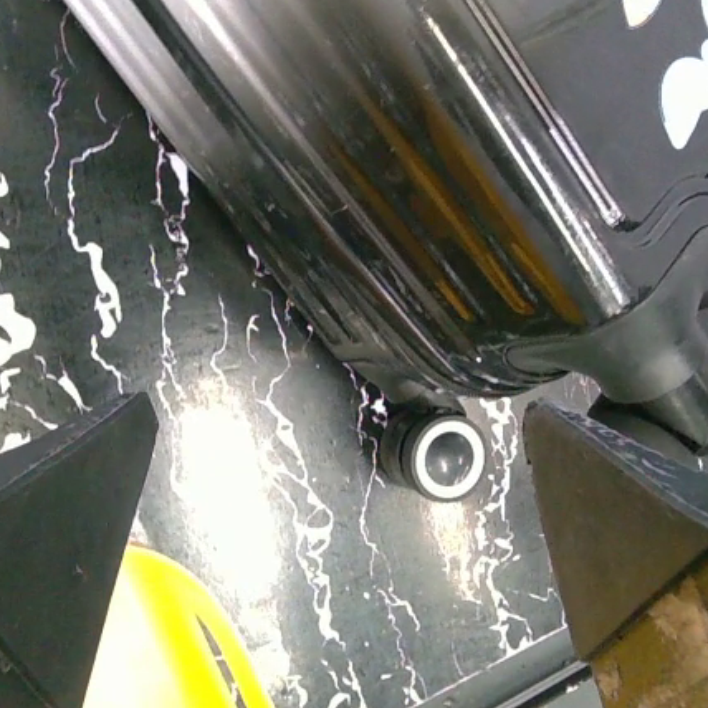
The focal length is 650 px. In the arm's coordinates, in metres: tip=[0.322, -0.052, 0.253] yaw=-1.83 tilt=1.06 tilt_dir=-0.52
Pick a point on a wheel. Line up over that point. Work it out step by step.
Wheel: pixel (434, 454)
Where the gripper would land: (158, 409)
Gap right in the picture ~ 0.154 m
Gap up in the picture ~ -0.025 m
Picture right, in the arm's axes = (cos(yaw), sin(yaw)) = (cos(-1.83), sin(-1.83)) = (-0.256, -0.967)
Picture up, in the arm's axes = (-sin(yaw), cos(yaw)) = (0.967, -0.256)
Move = gap right * picture right + gap up * picture up = 0.154 * (-0.256, -0.967) + (-0.025) * (0.967, -0.256) = (-0.064, -0.143) m
Target = tip + move = (0.322, -0.052) + (-0.064, -0.143) = (0.258, -0.195) m
Length of the move = sqrt((-0.064)**2 + (-0.143)**2) = 0.157 m
Lined up to begin with (within 0.02 m)? 0.157 >= 0.02, so no
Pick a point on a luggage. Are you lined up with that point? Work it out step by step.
Luggage: pixel (508, 144)
Where the gripper would land: (158, 409)
Gap right in the picture ~ 0.063 m
Gap up in the picture ~ 0.081 m
Picture right, in the arm's axes = (cos(yaw), sin(yaw)) = (cos(-1.83), sin(-1.83)) = (-0.256, -0.967)
Picture up, in the arm's axes = (-sin(yaw), cos(yaw)) = (0.967, -0.256)
Move = gap right * picture right + gap up * picture up = 0.063 * (-0.256, -0.967) + 0.081 * (0.967, -0.256) = (0.062, -0.082) m
Target = tip + move = (0.322, -0.052) + (0.062, -0.082) = (0.384, -0.134) m
Length of the move = sqrt(0.062**2 + (-0.082)**2) = 0.103 m
Lined up (within 0.02 m)? 0.103 >= 0.02, so no
